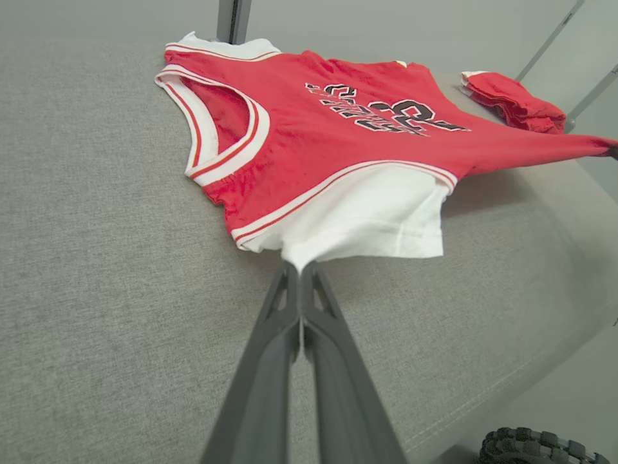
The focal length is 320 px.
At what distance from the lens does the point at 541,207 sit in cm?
39.5

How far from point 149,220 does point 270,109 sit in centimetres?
15.7

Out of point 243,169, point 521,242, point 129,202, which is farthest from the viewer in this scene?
point 521,242

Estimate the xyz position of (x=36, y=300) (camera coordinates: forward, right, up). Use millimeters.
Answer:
(166, -149, -37)

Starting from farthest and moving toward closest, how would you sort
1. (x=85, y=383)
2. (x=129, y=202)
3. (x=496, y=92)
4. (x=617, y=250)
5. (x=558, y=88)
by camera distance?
(x=558, y=88) → (x=496, y=92) → (x=617, y=250) → (x=129, y=202) → (x=85, y=383)

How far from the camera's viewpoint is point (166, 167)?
245mm

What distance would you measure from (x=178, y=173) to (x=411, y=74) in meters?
0.382

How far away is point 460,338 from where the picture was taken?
246 mm

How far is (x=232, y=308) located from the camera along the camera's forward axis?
198 millimetres

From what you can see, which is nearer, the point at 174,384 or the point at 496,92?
the point at 174,384

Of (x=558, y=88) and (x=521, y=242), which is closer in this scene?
(x=521, y=242)

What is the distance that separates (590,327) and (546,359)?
0.089 metres

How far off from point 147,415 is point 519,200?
0.430 m

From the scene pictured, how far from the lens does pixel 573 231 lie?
1.291 feet

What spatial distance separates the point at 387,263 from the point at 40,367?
22.9 cm

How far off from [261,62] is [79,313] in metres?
0.328

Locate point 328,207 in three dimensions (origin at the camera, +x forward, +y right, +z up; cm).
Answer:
(15.5, 0.9, 1.2)

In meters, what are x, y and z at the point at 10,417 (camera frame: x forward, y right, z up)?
(0.136, -0.140, -0.087)

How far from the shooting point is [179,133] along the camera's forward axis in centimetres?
27.2

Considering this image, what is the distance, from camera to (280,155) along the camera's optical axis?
0.258 meters

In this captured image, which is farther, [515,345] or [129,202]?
[515,345]

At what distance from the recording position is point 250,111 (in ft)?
0.943

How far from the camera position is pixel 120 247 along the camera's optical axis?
7.76 inches
